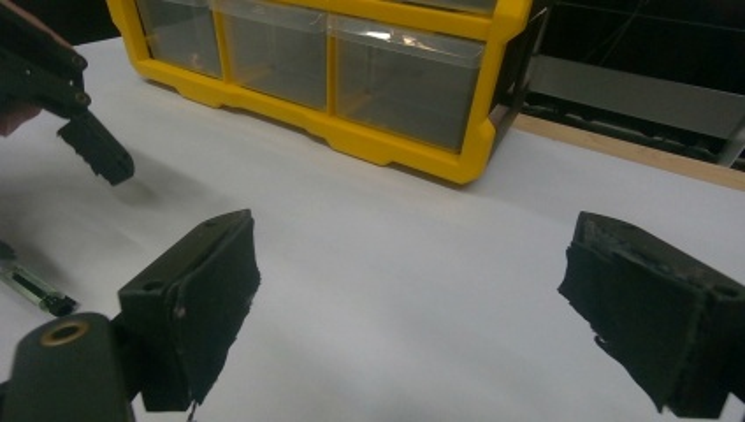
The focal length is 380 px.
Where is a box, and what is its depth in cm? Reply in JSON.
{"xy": [406, 69], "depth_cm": 27.1}
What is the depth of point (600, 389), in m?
0.17
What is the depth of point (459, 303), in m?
0.21
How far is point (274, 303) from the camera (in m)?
0.20
